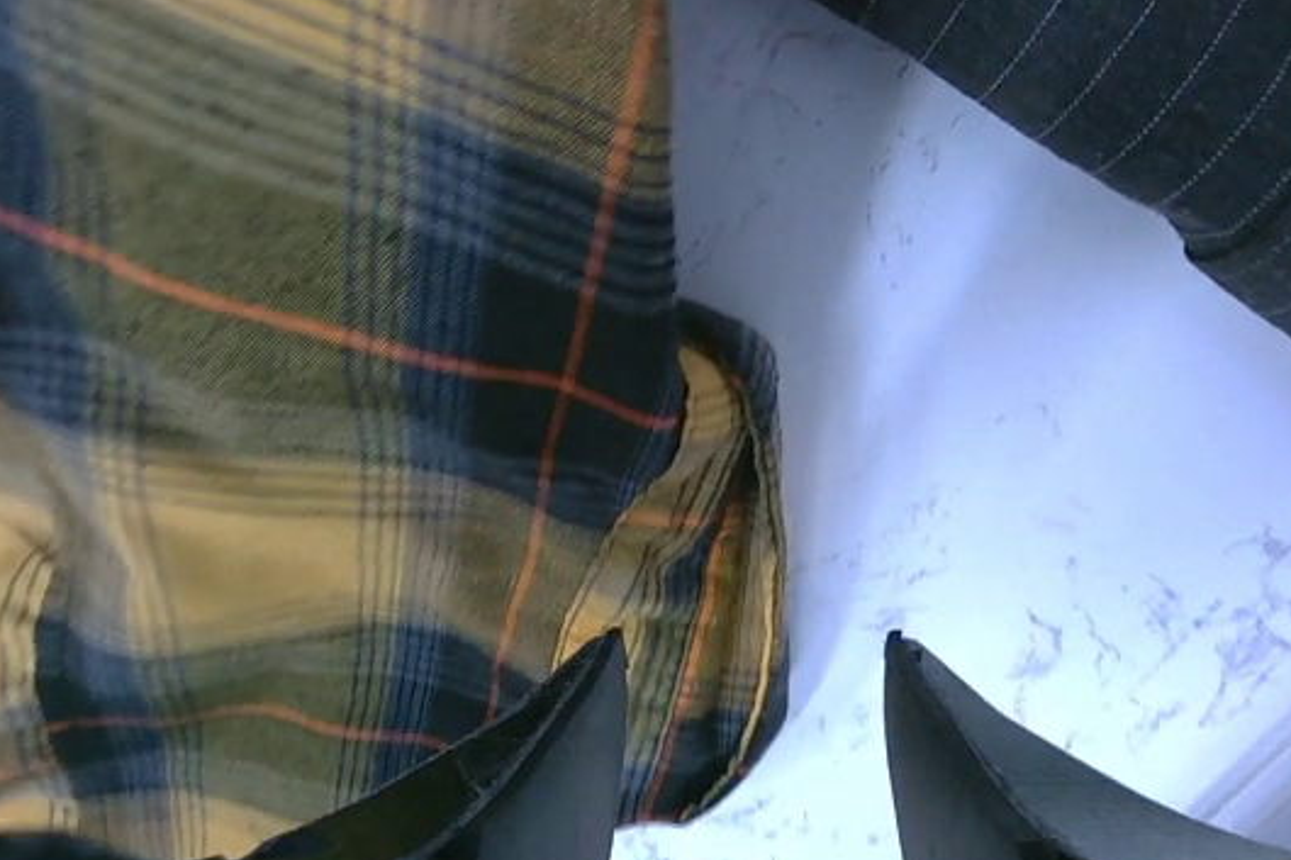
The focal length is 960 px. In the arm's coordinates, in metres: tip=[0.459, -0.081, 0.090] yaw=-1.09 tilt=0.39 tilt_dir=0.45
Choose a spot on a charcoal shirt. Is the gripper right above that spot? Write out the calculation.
Charcoal shirt: pixel (1260, 113)
Where the gripper would land: (750, 517)
Offset right in the image ≈ 0.084 m
Offset up in the image ≈ 0.076 m
Image right, in the arm's axes = (cos(yaw), sin(yaw)) = (cos(-1.09), sin(-1.09)) = (0.462, -0.887)
Image up, in the arm's axes = (-sin(yaw), cos(yaw)) = (0.887, 0.462)
Move = offset right · image right + offset up · image up = 0.084 · (0.462, -0.887) + 0.076 · (0.887, 0.462) = (0.106, -0.039) m
New position = tip + move = (0.459, -0.081) + (0.106, -0.039) = (0.565, -0.120) m
Distance to move = √(0.106² + (-0.039)²) = 0.113 m
Lined up (within 0.02 m)? 0.113 ≥ 0.02, so no
